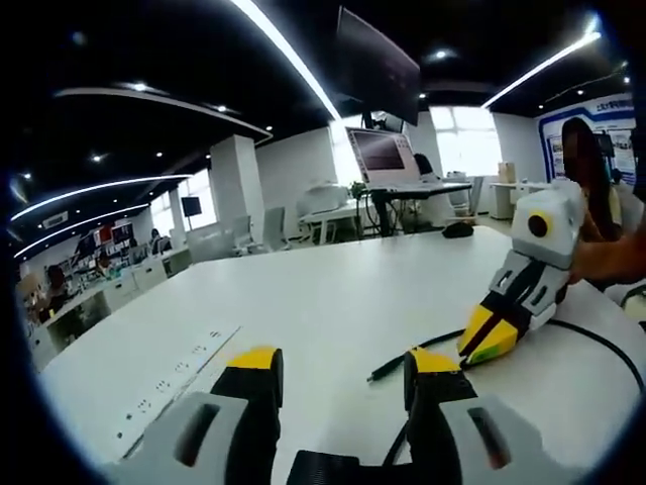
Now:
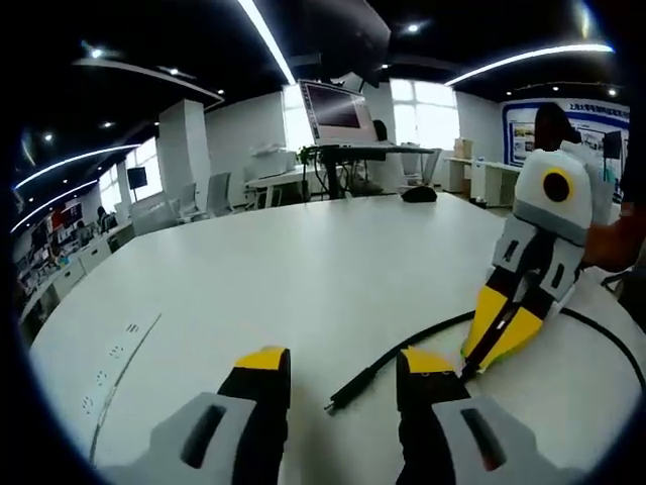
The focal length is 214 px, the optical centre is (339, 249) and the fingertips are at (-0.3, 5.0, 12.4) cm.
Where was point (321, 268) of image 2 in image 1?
[371, 295]
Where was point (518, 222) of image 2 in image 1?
[515, 255]
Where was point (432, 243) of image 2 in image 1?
[467, 271]
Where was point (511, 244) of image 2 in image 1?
[506, 273]
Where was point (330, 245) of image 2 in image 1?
[379, 277]
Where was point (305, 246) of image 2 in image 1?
[355, 277]
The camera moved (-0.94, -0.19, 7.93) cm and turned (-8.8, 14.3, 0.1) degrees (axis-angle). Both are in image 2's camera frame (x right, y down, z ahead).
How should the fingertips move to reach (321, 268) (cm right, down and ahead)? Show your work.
Match in image 1: (371, 295)
Lens distortion: small
Corrected for the turn = (371, 295) rotated by (8.8, -14.3, -0.1) degrees = (317, 261)
Disparity in y = 261 - 268 = -7 px, too small to triangulate
Depth ≈ 25.6 cm
Right of the camera = (x - centre x) × depth / focal length = (321 - 339) × 25.6 / 214 = -2.2 cm
Down from the camera = (y - centre y) × depth / focal length = (268 - 249) × 25.6 / 214 = 2.3 cm
Offset = (right, down, depth) - fingertips = (-2.2, 2.3, 25.6) - (-0.3, 5.0, 12.4) = (-1.9, -2.7, 13.2) cm
If I closed now, would that point be between the fingertips? no
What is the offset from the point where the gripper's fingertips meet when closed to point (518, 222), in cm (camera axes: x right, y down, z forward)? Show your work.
Match in image 1: (515, 255)
Lens distortion: large, but it mostly cancels out here
Corrected for the turn = (515, 255) rotated by (8.8, -14.3, -0.1) degrees = (440, 223)
Disparity in x = 440 - 518 = -78 px
Pixels from centre = 440 - 339 = 101 px
Depth = (focal length × move right - pixels from centre × move ahead) / disparity = (214 × (-0.94) - 101 × 7.93) / (-78) = (-201.16 - 800.93) / (-78) = -1002.09 / (-78) = 12.8 cm
Right of the camera ≈ 14.7 cm
Down from the camera ≈ -2.2 cm
Offset = (right, down, depth) - fingertips = (14.7, -2.2, 12.8) - (-0.3, 5.0, 12.4) = (15.0, -7.2, 0.4) cm
If I closed now, would that point be between the fingertips? no
